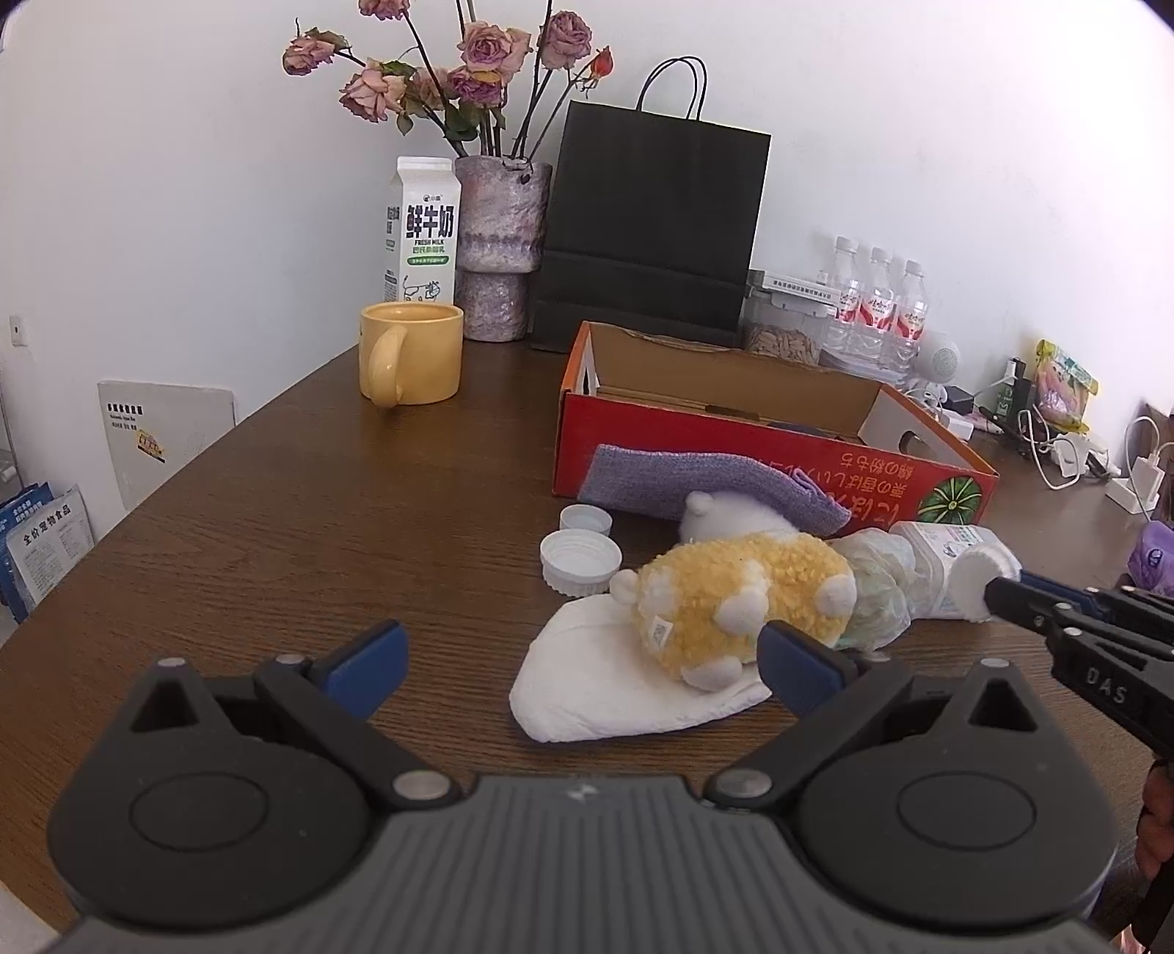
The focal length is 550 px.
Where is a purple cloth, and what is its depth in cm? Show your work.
Location: (637, 481)
Edges: (587, 474), (835, 502)
Span in the image = √((835 − 587)² + (502 − 474)²) = 250 px
Real span ≈ 13.0 cm
Depth = focal length × real span ÷ span in the image = 550 × 13.0 ÷ 250 = 28.6 cm
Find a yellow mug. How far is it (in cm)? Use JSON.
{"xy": [409, 343], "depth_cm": 42.7}
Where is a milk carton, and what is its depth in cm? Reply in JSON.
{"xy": [425, 190], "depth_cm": 53.7}
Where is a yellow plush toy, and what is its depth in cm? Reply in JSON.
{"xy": [703, 601], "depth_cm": 19.2}
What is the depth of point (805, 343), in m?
0.652
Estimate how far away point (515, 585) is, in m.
0.270
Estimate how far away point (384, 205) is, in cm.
69.3
